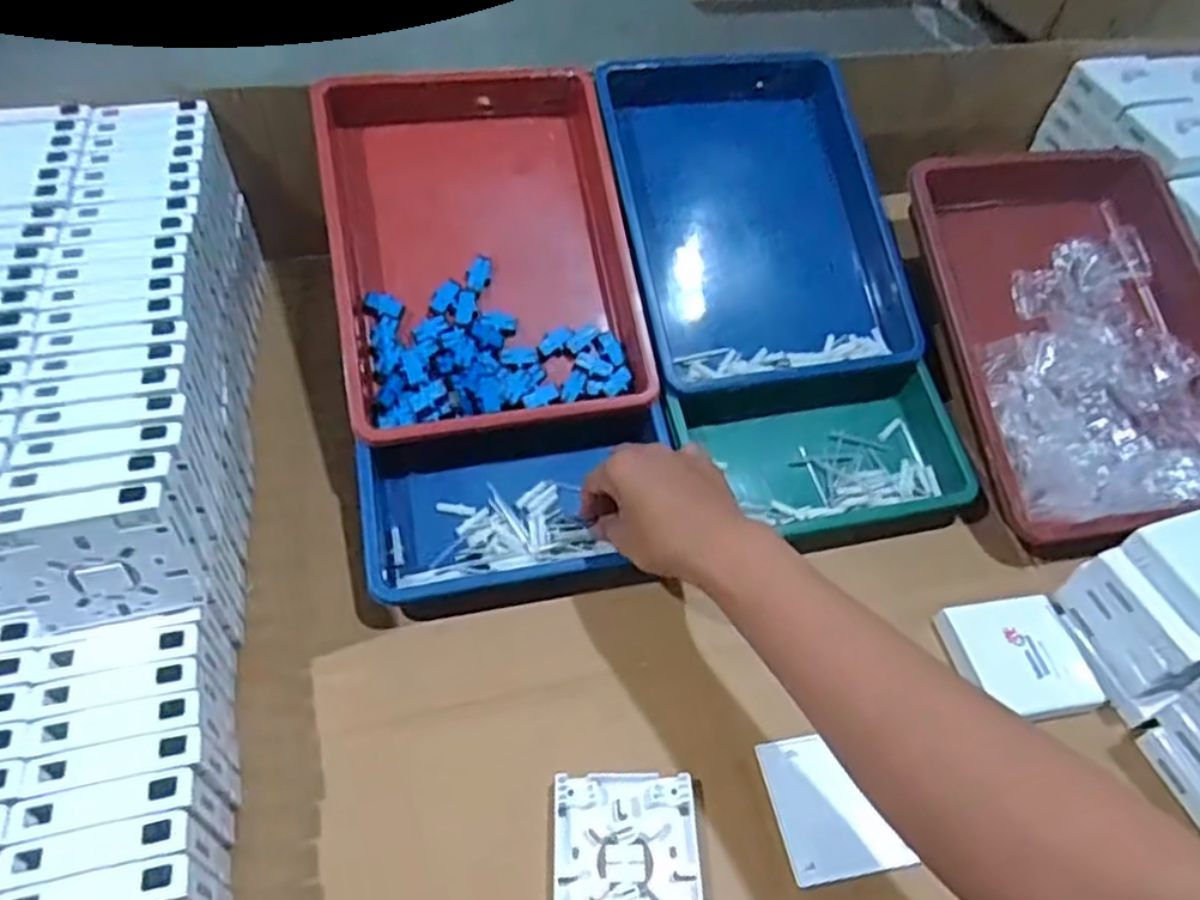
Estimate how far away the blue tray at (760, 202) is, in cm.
71.3
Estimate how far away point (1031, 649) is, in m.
0.568
